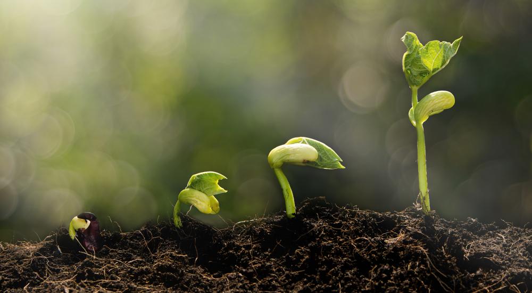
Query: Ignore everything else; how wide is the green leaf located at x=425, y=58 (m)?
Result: That'd be about 0.028 m.
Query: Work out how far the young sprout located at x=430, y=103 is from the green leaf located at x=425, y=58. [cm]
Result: Just about 1.9 cm.
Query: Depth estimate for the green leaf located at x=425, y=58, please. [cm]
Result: 23.4 cm from the camera.
